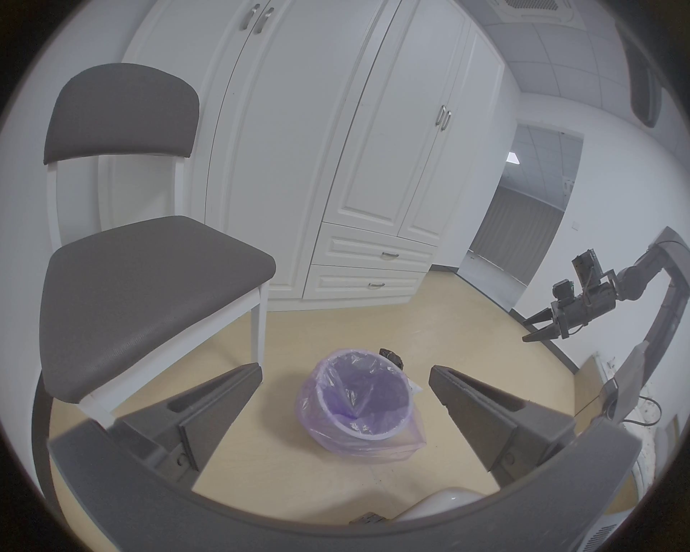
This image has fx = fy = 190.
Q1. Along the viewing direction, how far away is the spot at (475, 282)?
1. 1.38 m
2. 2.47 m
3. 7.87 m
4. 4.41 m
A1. 2. 2.47 m

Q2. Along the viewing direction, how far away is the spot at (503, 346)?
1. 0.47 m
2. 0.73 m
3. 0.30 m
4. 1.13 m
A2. 4. 1.13 m

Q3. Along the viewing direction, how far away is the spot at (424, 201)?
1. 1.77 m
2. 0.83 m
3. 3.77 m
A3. 2. 0.83 m

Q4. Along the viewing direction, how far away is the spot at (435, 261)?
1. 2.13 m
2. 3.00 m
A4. 1. 2.13 m

